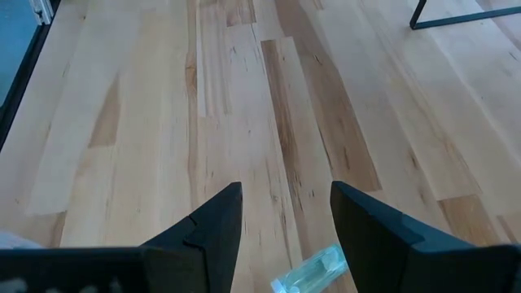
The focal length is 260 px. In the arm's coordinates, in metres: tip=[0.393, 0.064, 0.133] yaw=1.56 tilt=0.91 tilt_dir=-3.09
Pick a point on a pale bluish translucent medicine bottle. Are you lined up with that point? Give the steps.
Pale bluish translucent medicine bottle: pixel (310, 277)
Spot straight below the gripper: (292, 251)
Offset right in the image ≈ 0.013 m
Offset up in the image ≈ -0.023 m
Image right, in the arm's axes = (cos(yaw), sin(yaw)) = (cos(1.56), sin(1.56)) = (0.011, 1.000)
Image up, in the arm's axes = (-sin(yaw), cos(yaw)) = (-1.000, 0.011)
Move = offset right × image right + offset up × image up = 0.013 × (0.011, 1.000) + (-0.023) × (-1.000, 0.011) = (0.023, 0.013) m
Target = tip + move = (0.393, 0.064) + (0.023, 0.013) = (0.416, 0.077) m
Distance to move = √(0.023² + 0.013²) = 0.026 m
Lined up (within 0.02 m)? 0.026 ≥ 0.02, so no
